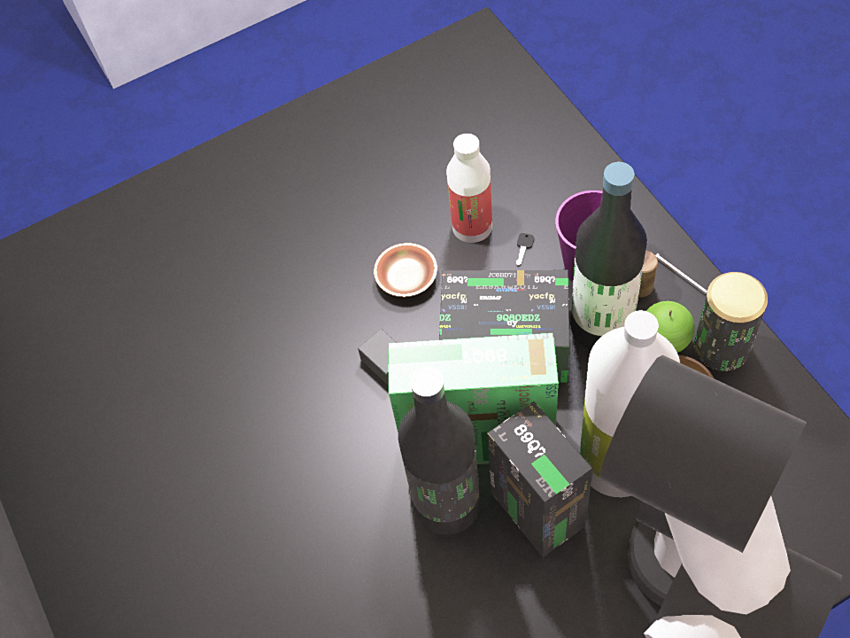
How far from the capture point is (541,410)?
1.14 metres

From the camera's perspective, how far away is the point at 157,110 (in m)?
2.62

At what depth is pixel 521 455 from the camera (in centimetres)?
112.0

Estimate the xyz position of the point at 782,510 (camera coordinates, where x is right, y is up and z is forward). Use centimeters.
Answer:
(39.6, -21.2, 124.0)

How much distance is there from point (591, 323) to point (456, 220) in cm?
23.3

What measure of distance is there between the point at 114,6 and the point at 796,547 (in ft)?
6.30

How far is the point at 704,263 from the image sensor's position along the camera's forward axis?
4.627 ft

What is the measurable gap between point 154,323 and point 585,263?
1.857 feet

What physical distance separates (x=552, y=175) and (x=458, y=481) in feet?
1.73

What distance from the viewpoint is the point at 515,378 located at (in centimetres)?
113.2

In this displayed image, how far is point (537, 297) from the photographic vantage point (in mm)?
1301

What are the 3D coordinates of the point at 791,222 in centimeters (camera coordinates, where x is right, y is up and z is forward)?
(75.9, 19.9, 232.1)

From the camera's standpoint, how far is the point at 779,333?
7.192 feet

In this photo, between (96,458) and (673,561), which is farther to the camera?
(96,458)

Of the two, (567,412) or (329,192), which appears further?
(329,192)

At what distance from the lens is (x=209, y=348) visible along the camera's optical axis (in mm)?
1404

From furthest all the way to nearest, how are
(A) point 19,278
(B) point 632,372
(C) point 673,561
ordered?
(A) point 19,278, (C) point 673,561, (B) point 632,372
